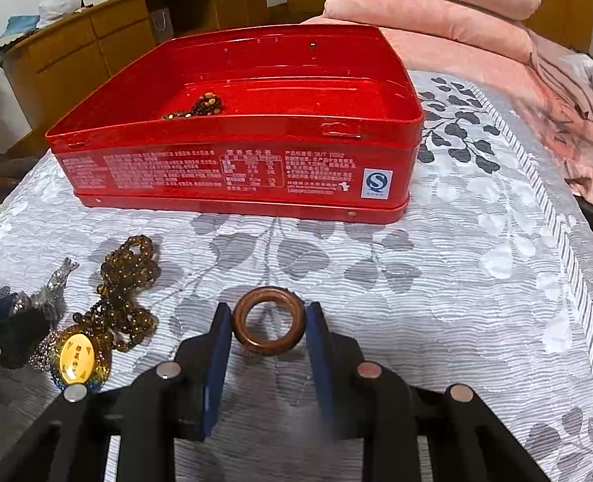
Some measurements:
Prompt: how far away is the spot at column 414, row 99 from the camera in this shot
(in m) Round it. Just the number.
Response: 0.15

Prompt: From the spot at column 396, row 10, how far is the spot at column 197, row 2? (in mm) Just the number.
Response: 1759

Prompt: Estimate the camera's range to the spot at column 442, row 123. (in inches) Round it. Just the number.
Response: 10

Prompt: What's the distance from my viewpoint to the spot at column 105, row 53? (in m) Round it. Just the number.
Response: 1.16

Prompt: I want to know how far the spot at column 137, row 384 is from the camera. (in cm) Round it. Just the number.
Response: 6

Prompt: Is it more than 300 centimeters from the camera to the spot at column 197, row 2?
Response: No

